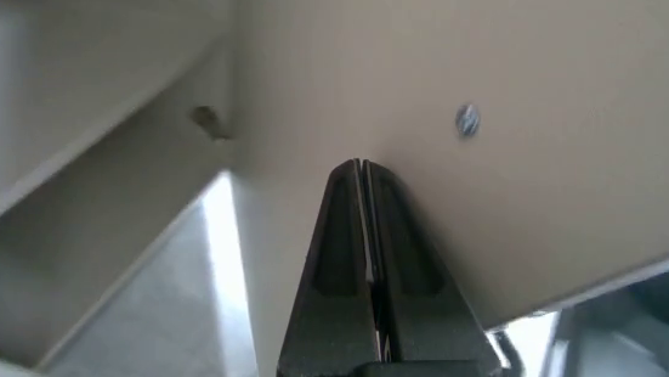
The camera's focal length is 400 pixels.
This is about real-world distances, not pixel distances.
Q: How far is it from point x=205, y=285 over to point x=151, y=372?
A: about 6.3 inches
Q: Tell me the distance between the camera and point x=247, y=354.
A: about 26.9 inches
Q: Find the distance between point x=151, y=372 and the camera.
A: about 24.3 inches
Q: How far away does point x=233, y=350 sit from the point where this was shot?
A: about 26.5 inches
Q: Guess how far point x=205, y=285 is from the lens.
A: about 27.8 inches
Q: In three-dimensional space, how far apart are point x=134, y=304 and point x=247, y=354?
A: about 8.1 inches
